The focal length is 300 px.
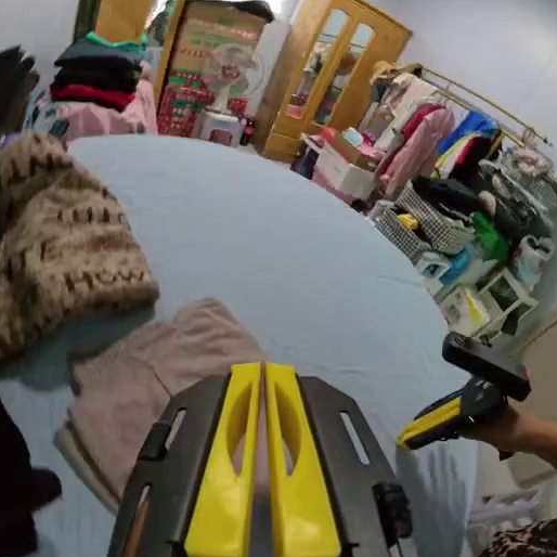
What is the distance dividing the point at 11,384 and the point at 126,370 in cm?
15.3

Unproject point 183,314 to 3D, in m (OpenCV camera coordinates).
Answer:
(-0.139, 0.049, 0.435)

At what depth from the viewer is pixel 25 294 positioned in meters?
0.289

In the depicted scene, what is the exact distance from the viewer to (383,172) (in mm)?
2469

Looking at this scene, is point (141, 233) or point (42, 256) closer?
point (42, 256)

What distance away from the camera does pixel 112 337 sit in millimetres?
370

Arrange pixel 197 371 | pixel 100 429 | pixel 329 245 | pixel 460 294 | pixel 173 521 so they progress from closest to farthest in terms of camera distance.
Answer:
pixel 173 521 → pixel 100 429 → pixel 197 371 → pixel 329 245 → pixel 460 294

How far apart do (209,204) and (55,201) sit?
0.373 meters

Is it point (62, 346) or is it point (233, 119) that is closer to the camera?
point (62, 346)

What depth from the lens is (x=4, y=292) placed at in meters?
0.287

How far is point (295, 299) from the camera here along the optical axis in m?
0.562

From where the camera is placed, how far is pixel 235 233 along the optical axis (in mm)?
645

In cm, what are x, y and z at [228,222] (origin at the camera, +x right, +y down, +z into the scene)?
(-10.6, -12.3, 66.7)

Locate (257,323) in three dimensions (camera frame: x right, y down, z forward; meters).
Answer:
(-0.033, 0.070, 0.484)

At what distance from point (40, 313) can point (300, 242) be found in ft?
1.801

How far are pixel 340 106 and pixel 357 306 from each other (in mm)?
3307

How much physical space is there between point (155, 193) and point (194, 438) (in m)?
0.684

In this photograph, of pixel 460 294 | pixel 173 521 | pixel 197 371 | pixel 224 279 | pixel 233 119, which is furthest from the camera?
pixel 233 119

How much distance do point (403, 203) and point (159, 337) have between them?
1738 mm

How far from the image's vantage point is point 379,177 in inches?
98.11

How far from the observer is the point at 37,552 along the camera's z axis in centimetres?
15.2

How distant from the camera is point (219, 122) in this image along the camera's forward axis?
233.0 centimetres

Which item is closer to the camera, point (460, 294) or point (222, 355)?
point (222, 355)
